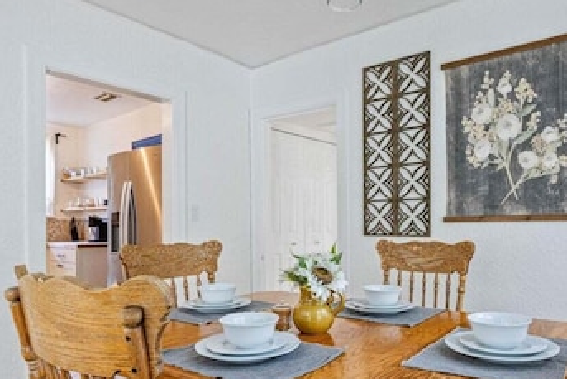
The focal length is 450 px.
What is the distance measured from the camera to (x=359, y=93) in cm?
321

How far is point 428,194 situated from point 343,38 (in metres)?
1.37

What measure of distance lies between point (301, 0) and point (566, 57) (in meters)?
1.56

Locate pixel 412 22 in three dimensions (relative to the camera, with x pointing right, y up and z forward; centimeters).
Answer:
(87, 110, 296)

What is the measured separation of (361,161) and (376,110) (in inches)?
14.5

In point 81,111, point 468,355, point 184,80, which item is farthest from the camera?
point 81,111

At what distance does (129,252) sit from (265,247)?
195 centimetres

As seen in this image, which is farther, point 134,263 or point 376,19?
point 376,19

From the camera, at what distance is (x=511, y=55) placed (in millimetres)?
2465

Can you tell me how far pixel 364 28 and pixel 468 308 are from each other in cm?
203

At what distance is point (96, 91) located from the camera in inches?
190

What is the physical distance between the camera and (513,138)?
7.90ft

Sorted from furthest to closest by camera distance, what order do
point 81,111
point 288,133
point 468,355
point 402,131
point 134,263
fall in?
1. point 81,111
2. point 288,133
3. point 402,131
4. point 134,263
5. point 468,355

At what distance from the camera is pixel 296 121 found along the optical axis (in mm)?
4001

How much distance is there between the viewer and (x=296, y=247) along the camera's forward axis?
4362 millimetres

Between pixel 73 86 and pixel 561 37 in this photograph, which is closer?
pixel 561 37

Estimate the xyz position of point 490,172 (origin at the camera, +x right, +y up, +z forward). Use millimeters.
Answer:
(1214, 94, 2492)

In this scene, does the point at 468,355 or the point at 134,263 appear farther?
the point at 134,263

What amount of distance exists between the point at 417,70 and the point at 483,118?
577mm

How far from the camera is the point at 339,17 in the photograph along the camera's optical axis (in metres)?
3.05

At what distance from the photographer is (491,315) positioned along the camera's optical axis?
1181 millimetres

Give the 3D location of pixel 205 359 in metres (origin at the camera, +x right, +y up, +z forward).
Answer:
(-0.19, -0.44, 1.14)

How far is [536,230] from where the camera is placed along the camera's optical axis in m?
2.31
